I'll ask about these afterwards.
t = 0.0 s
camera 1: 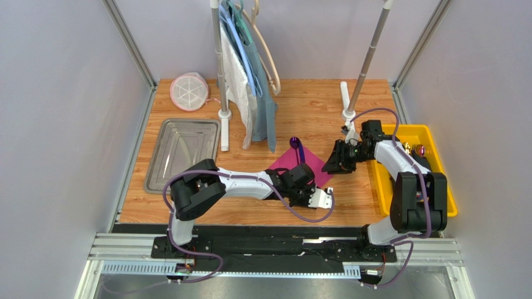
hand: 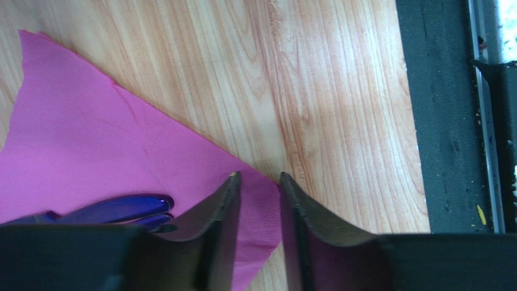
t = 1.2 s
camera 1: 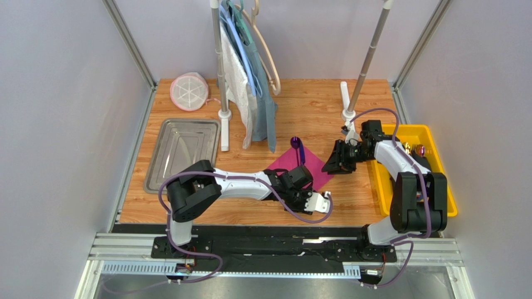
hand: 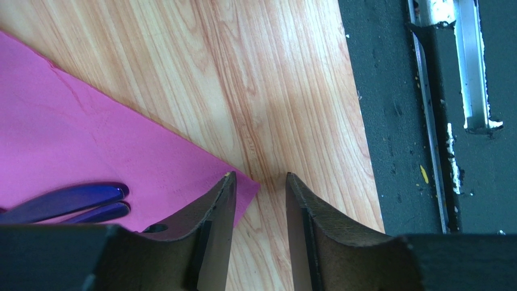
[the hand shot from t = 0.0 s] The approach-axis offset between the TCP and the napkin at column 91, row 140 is 3.3 cm.
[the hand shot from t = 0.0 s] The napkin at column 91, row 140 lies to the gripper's left.
